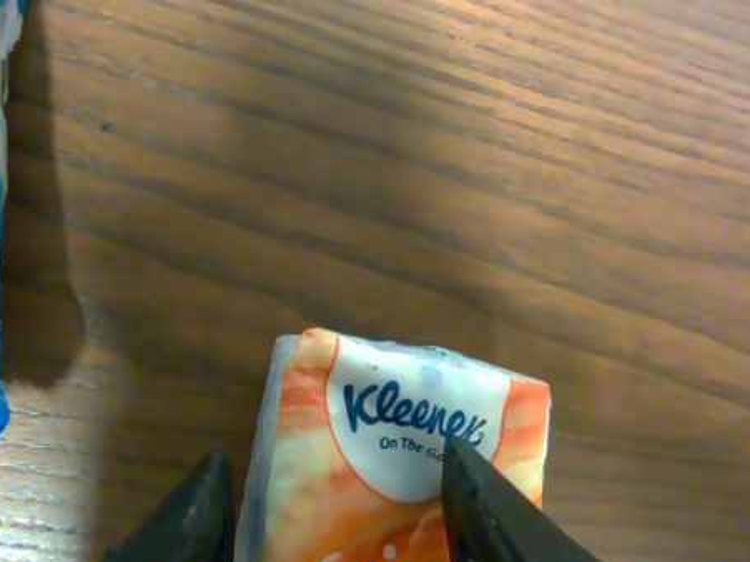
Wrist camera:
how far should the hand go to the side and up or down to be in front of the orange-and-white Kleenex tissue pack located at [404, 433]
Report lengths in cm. 1.4 centimetres to the right; 1.1 centimetres up.
